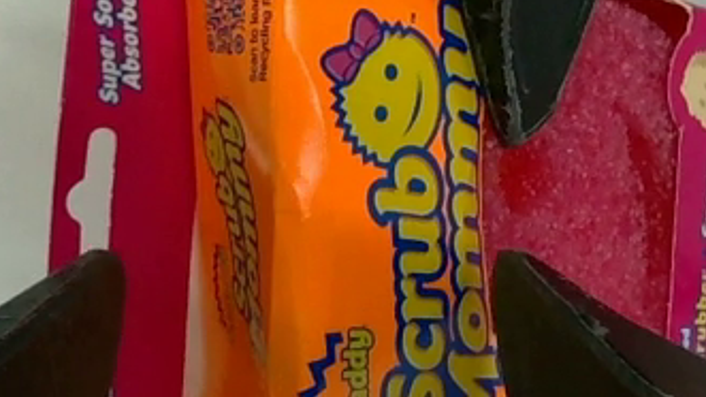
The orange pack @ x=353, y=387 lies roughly 2.6 cm from the fingertips.
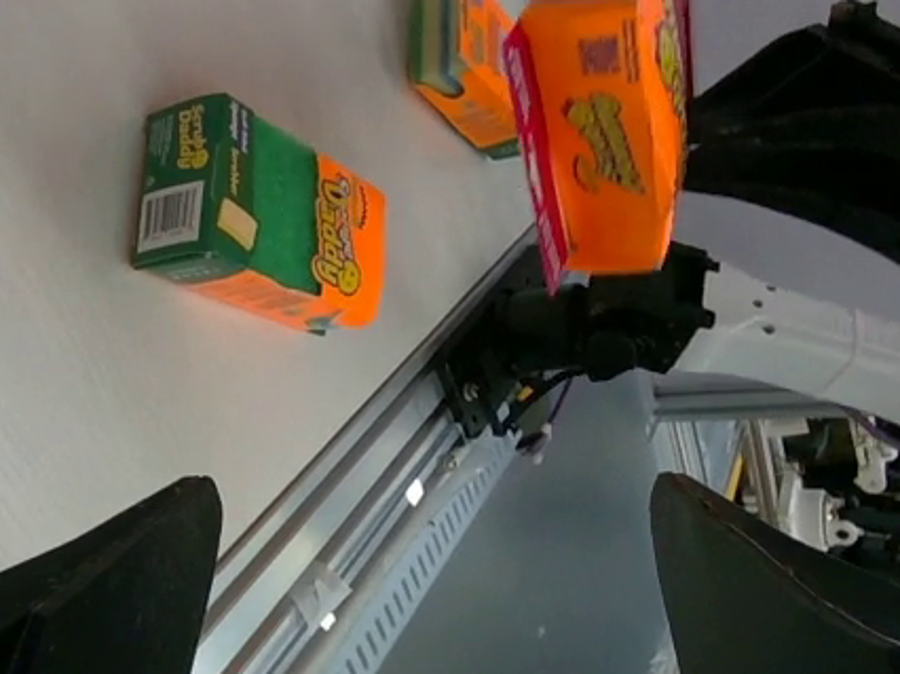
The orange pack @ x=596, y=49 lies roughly 18.4 cm from the fingertips.
